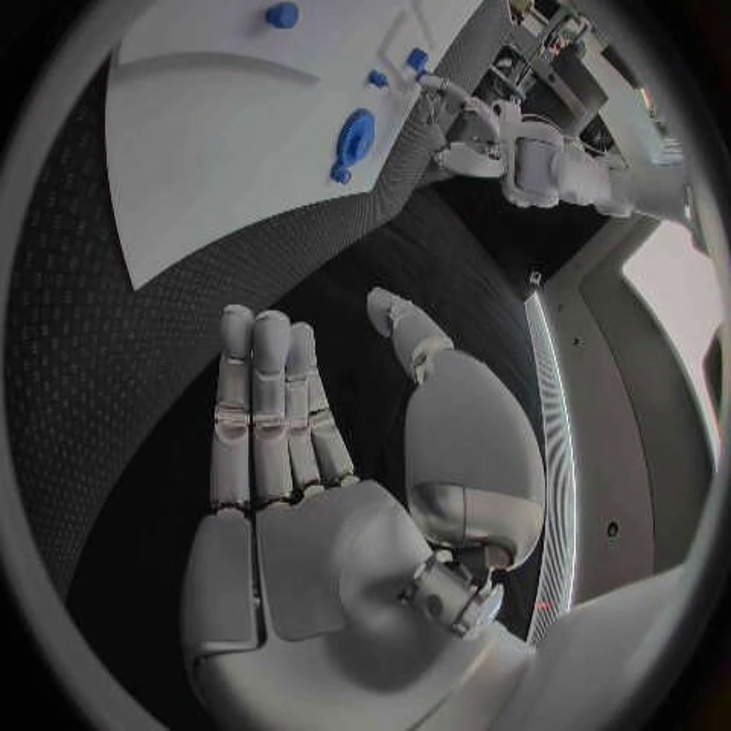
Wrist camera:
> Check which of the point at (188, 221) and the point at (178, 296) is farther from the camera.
Looking at the point at (188, 221) and the point at (178, 296), the one further back is the point at (178, 296).
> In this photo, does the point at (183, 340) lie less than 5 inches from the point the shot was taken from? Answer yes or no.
no
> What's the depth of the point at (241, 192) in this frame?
The point at (241, 192) sits 5.0 inches from the camera.
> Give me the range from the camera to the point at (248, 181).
Measured from the camera, the point at (248, 181) is 5.0 inches away.
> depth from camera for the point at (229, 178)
The image puts the point at (229, 178) at a depth of 4.3 inches.
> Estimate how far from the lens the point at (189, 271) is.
The distance between the lens and the point at (189, 271) is 5.1 inches.
